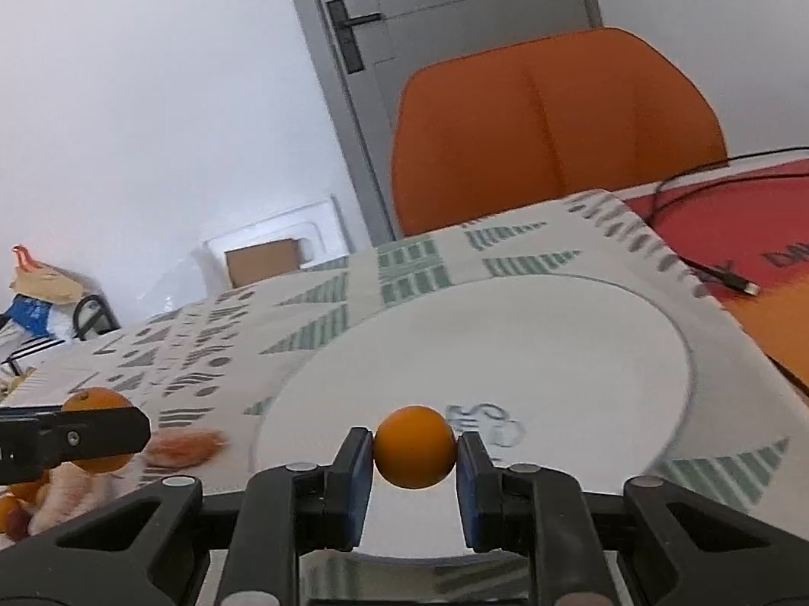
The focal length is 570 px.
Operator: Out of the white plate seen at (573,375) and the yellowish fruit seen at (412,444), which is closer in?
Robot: The yellowish fruit
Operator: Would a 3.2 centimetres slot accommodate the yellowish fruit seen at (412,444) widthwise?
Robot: Yep
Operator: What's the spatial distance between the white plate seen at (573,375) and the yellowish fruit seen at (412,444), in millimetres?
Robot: 175 millimetres
